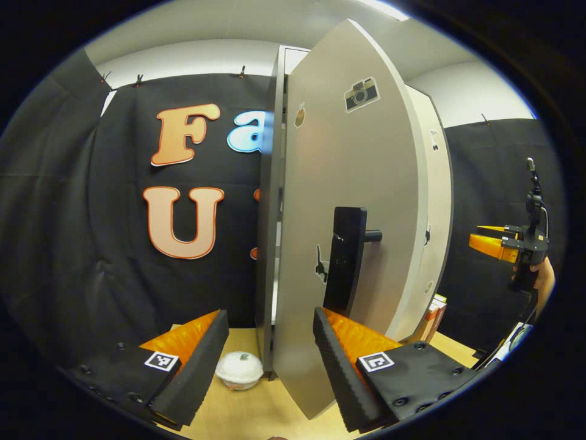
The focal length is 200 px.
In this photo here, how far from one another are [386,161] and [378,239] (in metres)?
0.07

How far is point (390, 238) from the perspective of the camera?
5.23 inches

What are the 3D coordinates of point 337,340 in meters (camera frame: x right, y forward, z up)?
(0.029, 0.093, -0.080)

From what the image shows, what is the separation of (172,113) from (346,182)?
32.67 inches

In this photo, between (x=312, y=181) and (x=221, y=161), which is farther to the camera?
(x=221, y=161)

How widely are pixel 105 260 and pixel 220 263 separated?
489 mm

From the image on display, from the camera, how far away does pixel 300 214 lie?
30.0cm

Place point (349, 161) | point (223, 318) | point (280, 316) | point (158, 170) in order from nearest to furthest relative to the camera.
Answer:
1. point (223, 318)
2. point (349, 161)
3. point (280, 316)
4. point (158, 170)

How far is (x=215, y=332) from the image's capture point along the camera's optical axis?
3.95 inches

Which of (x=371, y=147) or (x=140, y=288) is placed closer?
(x=371, y=147)

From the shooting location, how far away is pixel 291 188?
1.085ft

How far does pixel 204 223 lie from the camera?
27.38 inches

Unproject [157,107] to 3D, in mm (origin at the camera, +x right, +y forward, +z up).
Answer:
(-591, 584, 589)

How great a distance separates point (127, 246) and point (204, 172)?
1.577ft

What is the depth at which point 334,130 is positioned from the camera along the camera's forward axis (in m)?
0.20

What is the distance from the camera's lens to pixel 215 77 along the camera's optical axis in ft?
2.13

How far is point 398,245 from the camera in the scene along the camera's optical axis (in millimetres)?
125
